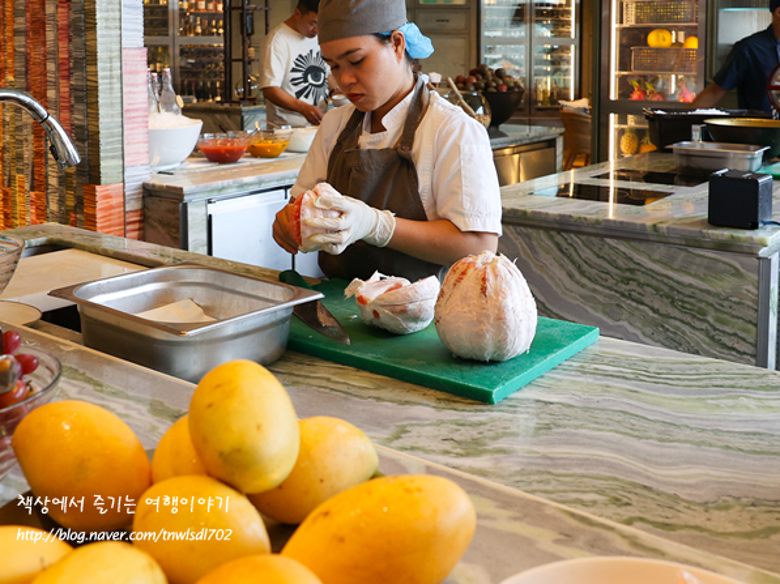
> length the stainless steel tray at pixel (187, 344) please
around 1.1 ft
> Along the viewing direction, how far away is the white latex glove at pixel (350, 225)?
around 6.3 ft
> Is the white latex glove at pixel (350, 225)'s width under 0.1 ft? True or false?
false
> Depth of the stainless steel tray at pixel (187, 344) from the viewer?
around 4.9 ft
